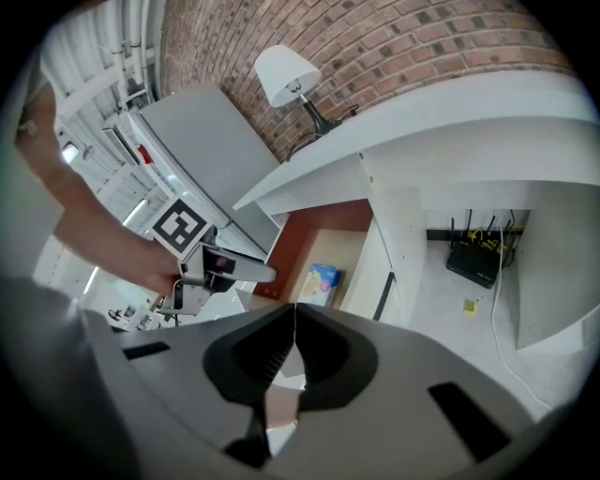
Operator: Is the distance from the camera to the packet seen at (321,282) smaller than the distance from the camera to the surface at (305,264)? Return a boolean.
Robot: true
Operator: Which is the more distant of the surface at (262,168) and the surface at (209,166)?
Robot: the surface at (262,168)
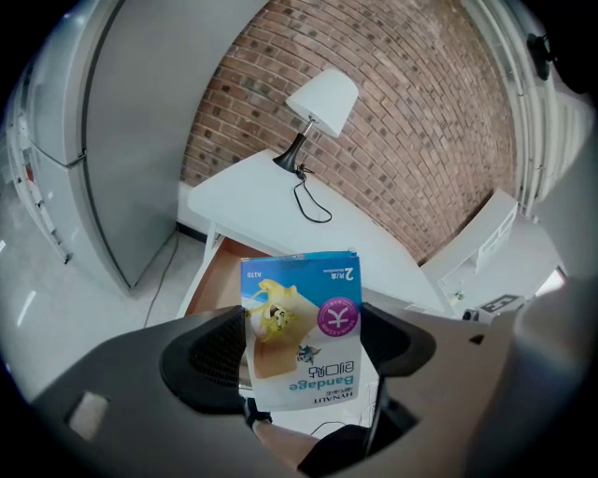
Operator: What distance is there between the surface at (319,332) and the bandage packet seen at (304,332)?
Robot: 1.2 cm
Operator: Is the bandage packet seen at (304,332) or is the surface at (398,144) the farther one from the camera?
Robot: the surface at (398,144)
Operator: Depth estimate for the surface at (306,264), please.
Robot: 10.9 cm
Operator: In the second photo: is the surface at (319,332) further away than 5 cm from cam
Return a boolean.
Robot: true
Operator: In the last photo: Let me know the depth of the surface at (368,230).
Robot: 59.1 cm
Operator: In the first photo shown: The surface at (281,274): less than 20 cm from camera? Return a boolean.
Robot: false
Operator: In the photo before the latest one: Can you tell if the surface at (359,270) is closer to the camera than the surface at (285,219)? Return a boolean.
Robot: true
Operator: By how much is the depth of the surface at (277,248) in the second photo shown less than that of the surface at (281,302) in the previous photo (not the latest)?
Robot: 24.0 cm
